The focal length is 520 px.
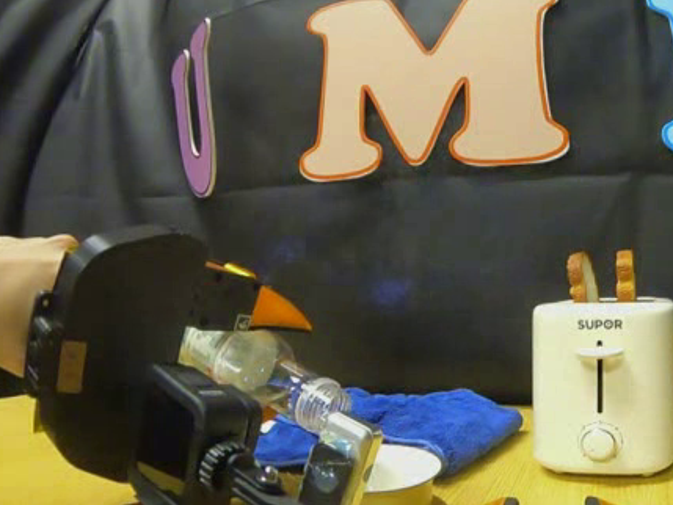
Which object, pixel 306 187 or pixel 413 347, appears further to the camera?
pixel 306 187

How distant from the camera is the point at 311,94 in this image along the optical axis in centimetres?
75.8

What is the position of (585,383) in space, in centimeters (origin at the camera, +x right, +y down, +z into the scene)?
(19.5, 12.2, 35.2)

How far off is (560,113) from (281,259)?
0.480 m

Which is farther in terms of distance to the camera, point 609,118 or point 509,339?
point 509,339

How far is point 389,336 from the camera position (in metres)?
0.717

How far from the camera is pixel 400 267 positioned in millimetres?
695

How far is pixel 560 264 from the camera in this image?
22.89 inches

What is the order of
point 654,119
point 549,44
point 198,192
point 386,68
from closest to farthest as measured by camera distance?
point 654,119 < point 549,44 < point 386,68 < point 198,192

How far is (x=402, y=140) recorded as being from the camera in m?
0.678

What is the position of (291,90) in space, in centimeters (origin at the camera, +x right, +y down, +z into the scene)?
(-9.3, -29.0, 78.0)

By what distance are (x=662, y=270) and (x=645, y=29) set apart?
0.386 m

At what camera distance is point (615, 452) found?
0.325 meters

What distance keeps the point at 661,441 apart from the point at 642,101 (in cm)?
47.7

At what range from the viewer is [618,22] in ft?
1.775

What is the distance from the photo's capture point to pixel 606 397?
0.339 meters

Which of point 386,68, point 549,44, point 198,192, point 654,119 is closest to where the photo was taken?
point 654,119

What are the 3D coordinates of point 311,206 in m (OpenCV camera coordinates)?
(-0.041, -0.078, 0.760)

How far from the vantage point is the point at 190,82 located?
864 mm

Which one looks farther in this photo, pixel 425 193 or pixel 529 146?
pixel 425 193

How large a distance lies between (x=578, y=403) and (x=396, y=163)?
0.450 meters

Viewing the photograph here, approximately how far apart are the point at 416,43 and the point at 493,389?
57.7 centimetres

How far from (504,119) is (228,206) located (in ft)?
1.566
